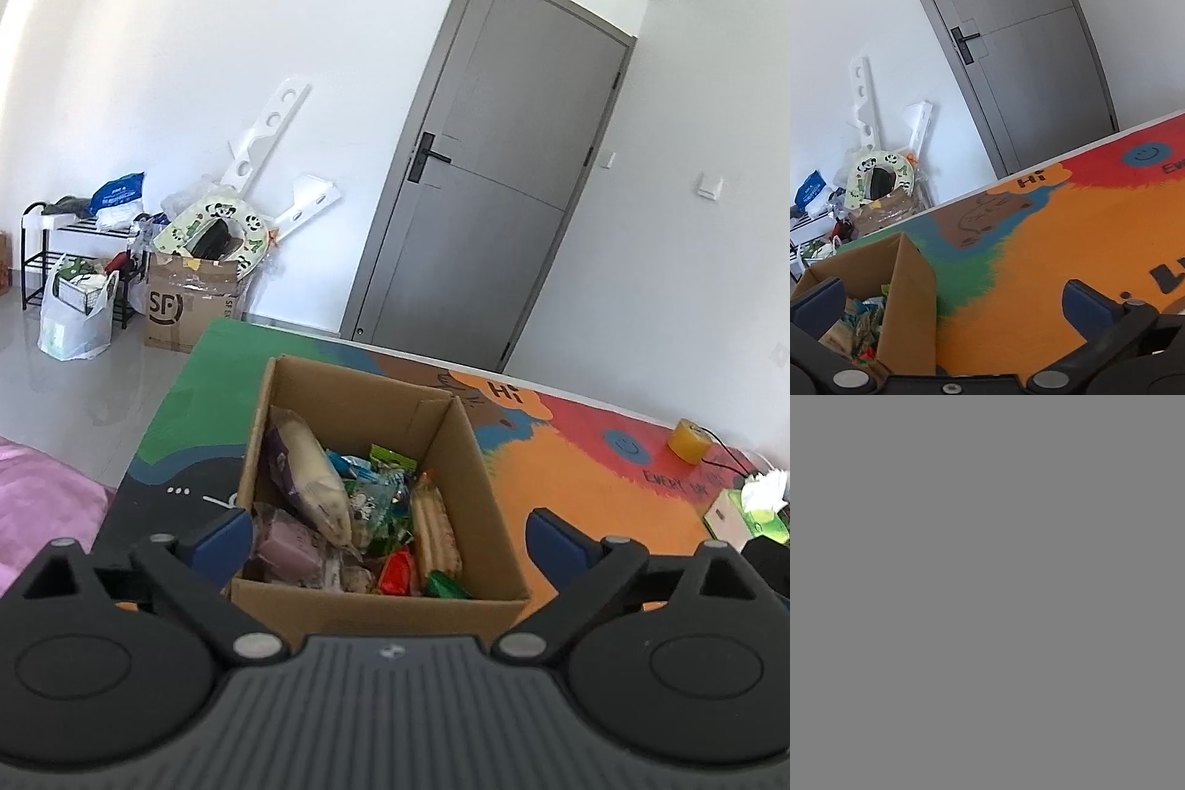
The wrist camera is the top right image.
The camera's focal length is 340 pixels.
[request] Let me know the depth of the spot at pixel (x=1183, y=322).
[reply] About 7.6 centimetres
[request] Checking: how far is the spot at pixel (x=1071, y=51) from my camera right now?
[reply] About 187.6 centimetres
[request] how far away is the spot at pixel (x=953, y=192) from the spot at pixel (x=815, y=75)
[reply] About 114.8 centimetres
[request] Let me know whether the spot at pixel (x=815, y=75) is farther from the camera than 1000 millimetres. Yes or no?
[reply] Yes
